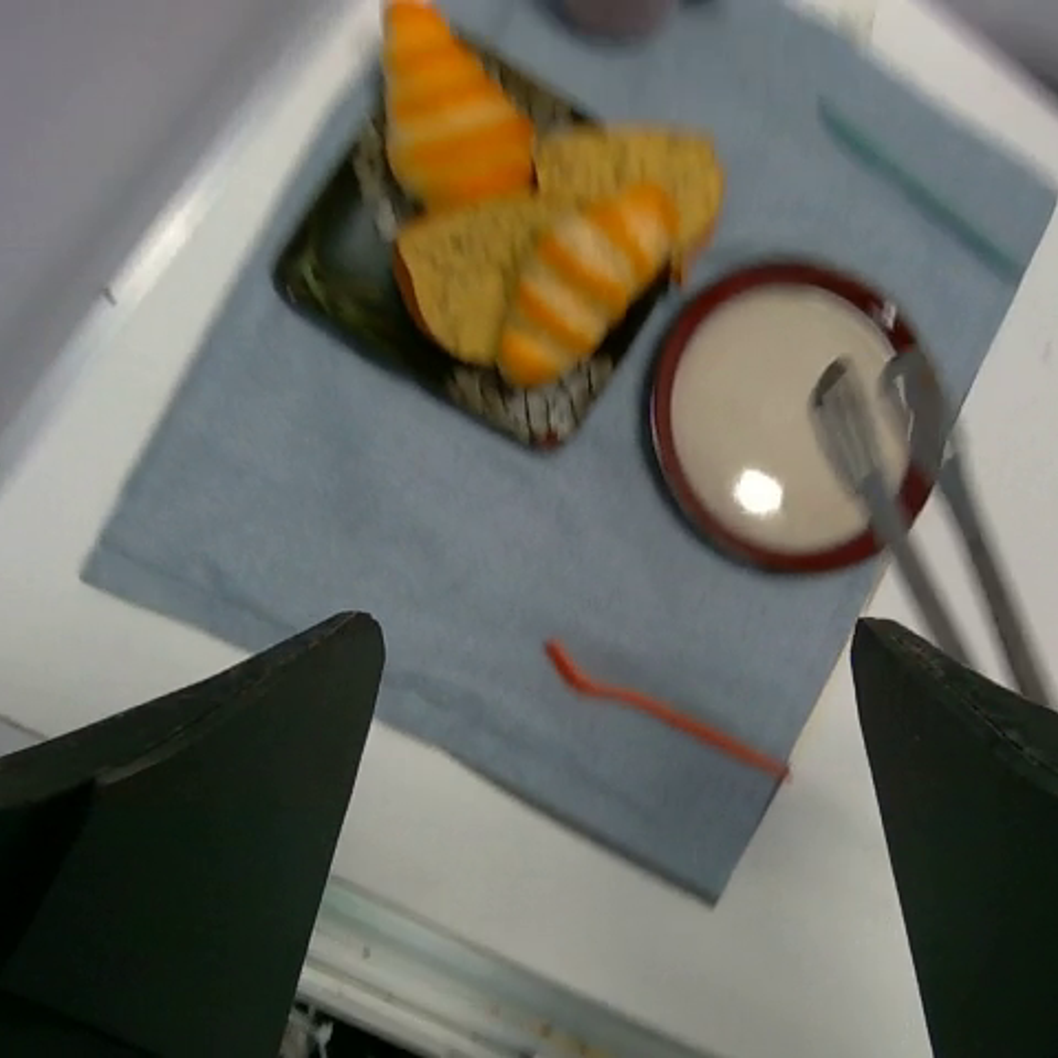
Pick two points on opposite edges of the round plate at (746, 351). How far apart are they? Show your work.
Real size ≈ 19.8 cm
Edges: (777, 263), (798, 571)
Size in pixels = √((798 - 777)² + (571 - 263)²) = 309 px
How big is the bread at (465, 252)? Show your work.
Real size ≈ 7.7 cm
Edges: (432, 333), (487, 201)
Size in pixels = √((487 - 432)² + (333 - 201)²) = 143 px
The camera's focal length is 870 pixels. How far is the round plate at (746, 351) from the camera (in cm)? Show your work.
Depth = focal length · real size / size in pixels = 870 · 19.8 / 309 = 55.7 cm
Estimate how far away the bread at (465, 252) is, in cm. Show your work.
Depth = focal length · real size / size in pixels = 870 · 7.7 / 143 = 46.8 cm
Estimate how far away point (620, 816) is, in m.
0.52
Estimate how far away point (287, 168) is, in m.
0.49
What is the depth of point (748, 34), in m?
0.57
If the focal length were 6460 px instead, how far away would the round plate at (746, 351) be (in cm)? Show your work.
Depth = focal length · real size / size in pixels = 6460 · 19.8 / 309 = 413.9 cm
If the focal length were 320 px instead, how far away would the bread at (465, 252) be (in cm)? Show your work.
Depth = focal length · real size / size in pixels = 320 · 7.7 / 143 = 17.2 cm
